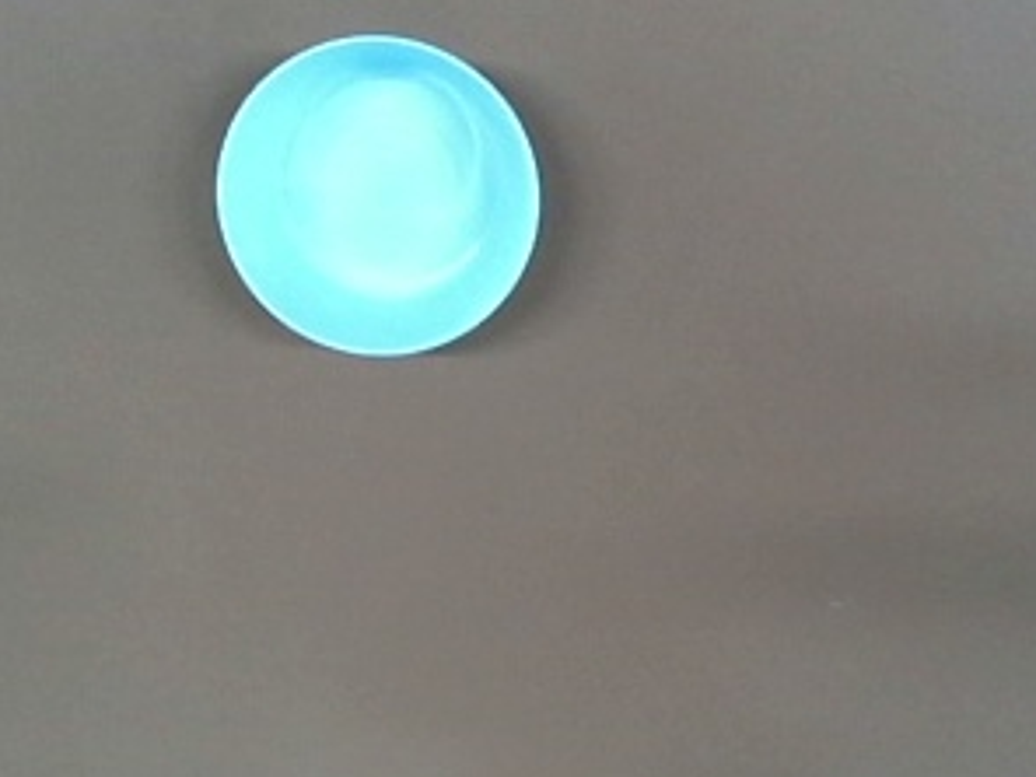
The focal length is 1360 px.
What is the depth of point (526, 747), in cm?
61.7
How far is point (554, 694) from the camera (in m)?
0.610
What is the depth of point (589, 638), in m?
0.602
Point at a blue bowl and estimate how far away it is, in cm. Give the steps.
Pixel: (376, 180)
Edges: (218, 196), (537, 196)
Size in pixels = 537 - 218 = 319 px
True size ≈ 12.1 cm
Depth = focal length × true size / size in pixels = 1360 × 12.1 / 319 = 51.6 cm
